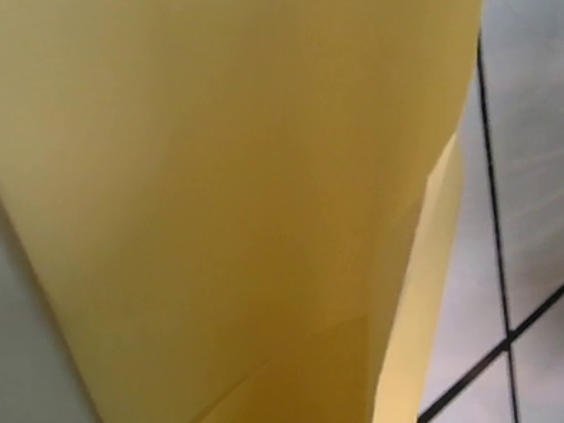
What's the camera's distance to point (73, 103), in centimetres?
About 7.3 cm.
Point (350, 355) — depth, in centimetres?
Depth: 10.4 cm.
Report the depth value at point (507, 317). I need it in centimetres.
Point (507, 317) sits about 14.9 cm away.
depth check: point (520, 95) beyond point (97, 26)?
yes
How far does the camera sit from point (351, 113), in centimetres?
Estimated at 10.4 cm.
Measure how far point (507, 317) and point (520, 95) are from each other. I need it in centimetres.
Somewhere around 6.2 cm.
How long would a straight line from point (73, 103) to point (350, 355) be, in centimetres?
roughly 6.3 cm
